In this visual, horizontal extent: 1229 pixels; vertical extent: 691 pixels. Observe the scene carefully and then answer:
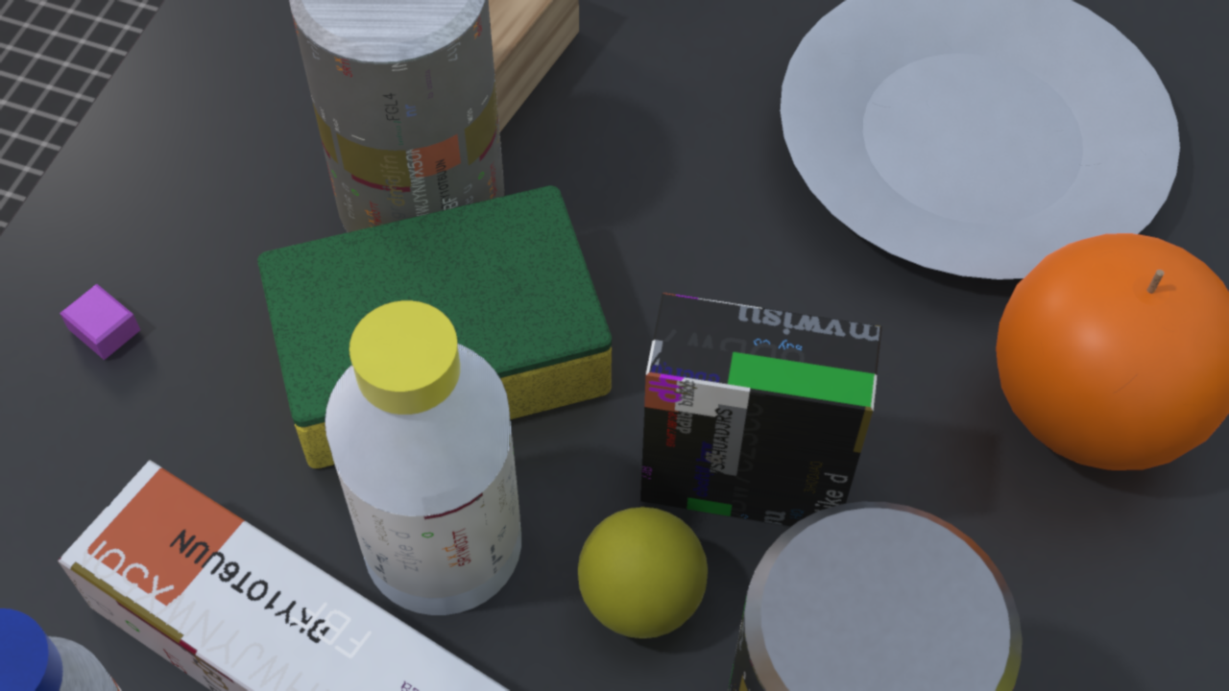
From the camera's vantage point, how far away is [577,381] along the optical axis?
0.57m

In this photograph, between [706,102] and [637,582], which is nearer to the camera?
[637,582]

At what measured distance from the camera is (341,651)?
48.8 cm

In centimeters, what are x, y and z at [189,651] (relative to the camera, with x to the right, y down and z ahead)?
(-13.1, 9.5, 48.9)

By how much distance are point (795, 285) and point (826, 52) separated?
0.11 meters

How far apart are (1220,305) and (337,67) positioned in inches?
11.87

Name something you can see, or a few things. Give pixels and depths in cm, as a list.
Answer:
- box (755, 409): 49.1 cm
- can (402, 104): 53.0 cm

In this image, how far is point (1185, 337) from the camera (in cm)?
51.2

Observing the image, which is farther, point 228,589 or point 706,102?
point 706,102

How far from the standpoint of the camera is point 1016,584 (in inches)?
21.43

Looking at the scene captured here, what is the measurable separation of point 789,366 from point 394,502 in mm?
127

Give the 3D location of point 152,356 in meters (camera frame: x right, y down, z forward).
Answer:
(-0.173, 0.004, 0.591)

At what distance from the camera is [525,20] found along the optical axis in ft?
2.07

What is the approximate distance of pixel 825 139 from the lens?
24.93 inches

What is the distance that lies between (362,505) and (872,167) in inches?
10.49

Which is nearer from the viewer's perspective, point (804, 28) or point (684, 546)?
point (684, 546)

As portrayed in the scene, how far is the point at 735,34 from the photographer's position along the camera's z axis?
2.228 ft

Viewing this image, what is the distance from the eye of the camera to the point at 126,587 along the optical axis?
0.50m
